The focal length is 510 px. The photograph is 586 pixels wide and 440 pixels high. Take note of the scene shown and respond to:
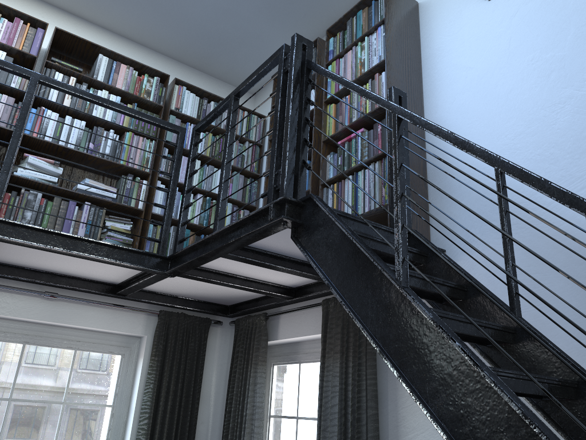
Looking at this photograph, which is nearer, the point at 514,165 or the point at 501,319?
the point at 514,165

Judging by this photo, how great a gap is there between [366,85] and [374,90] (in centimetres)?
9

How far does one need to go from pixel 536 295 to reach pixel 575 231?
100 cm

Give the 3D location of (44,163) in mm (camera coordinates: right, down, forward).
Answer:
(-1598, -232, 3259)

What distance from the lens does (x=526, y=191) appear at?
2.18 meters

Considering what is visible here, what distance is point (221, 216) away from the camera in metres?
2.48

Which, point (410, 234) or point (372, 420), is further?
point (372, 420)

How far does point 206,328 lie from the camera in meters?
3.76

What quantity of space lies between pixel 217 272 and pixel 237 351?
34.3 inches

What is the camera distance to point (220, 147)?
4.09m

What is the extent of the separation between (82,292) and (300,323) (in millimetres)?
1480

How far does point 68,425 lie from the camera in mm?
3265

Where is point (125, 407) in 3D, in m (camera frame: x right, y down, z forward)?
(-1.15, 1.42, 3.48)

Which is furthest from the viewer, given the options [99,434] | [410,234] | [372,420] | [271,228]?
[99,434]

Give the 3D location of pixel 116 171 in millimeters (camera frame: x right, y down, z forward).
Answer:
(-1263, -205, 3627)

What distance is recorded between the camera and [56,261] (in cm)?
301

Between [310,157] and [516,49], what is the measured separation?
4.44 ft

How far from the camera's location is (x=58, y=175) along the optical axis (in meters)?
3.34

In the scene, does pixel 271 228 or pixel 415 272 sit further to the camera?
pixel 271 228

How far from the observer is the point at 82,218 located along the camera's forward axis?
3287 mm

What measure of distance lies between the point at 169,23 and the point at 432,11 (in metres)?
2.08

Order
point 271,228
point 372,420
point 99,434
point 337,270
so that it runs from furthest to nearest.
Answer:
point 99,434
point 372,420
point 271,228
point 337,270

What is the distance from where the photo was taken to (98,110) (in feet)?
11.7
